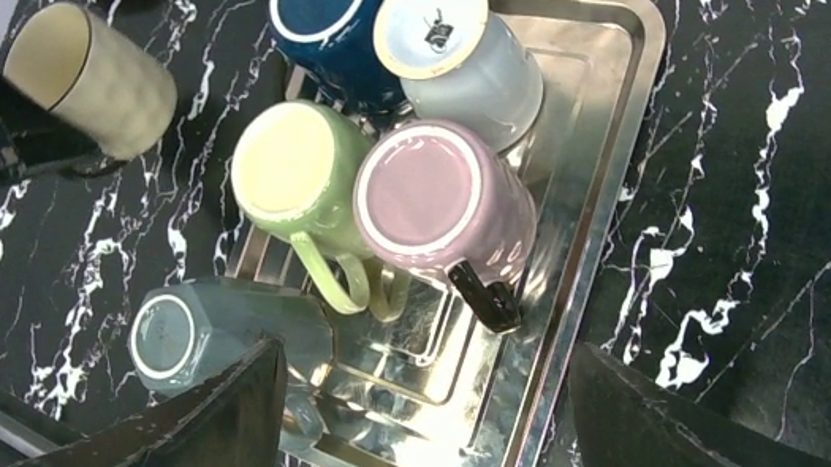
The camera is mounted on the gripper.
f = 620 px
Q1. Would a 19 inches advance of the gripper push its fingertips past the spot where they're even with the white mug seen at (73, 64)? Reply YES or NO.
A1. YES.

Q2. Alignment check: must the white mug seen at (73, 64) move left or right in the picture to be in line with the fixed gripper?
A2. Right.

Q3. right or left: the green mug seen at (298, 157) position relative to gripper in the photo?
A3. Left.

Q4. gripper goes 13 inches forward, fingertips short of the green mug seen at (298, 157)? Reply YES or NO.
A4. NO.

